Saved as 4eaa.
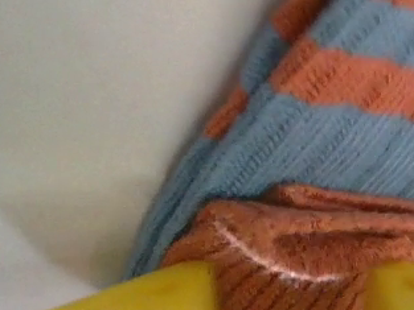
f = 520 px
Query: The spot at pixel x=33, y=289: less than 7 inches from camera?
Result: yes
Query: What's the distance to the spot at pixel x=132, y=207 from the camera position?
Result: 3.7 inches, roughly.
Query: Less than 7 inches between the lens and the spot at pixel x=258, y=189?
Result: yes
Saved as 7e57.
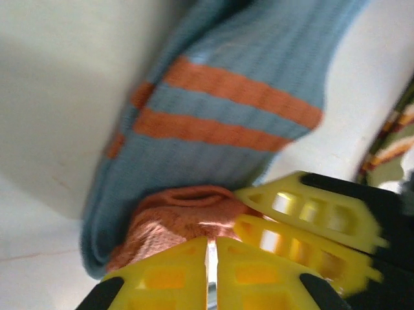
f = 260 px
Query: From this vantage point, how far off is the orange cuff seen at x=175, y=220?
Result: Maybe 3.9 inches.
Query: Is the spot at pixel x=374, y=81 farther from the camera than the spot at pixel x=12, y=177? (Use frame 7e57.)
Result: yes
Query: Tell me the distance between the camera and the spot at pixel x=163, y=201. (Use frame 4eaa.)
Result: About 3.7 inches from the camera.
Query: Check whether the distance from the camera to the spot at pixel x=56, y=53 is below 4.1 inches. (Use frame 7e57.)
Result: yes
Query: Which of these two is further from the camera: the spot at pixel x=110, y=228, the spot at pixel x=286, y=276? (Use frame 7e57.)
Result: Farther: the spot at pixel x=110, y=228
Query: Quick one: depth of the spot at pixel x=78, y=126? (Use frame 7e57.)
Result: Roughly 3.0 inches from the viewpoint.
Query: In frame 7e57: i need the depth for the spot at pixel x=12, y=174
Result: 2.9 inches or so.
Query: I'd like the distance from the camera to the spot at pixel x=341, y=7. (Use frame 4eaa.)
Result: Somewhere near 3.0 inches.
